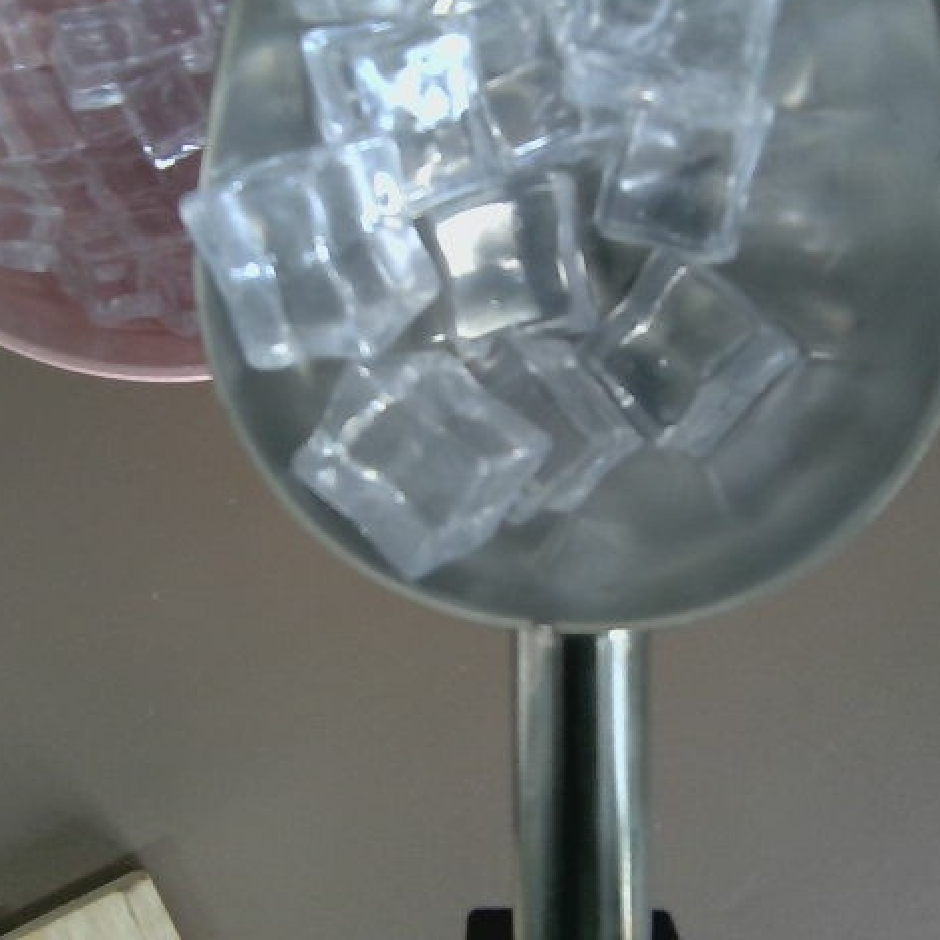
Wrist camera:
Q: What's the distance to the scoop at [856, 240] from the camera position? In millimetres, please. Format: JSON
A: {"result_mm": 127}
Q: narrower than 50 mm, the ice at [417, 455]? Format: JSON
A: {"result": true}
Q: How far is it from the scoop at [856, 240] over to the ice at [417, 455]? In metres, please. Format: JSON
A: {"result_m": 0.066}
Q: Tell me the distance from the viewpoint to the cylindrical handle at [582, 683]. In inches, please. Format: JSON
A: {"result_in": 4.2}
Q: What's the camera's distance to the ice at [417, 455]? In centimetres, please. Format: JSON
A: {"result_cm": 12.2}
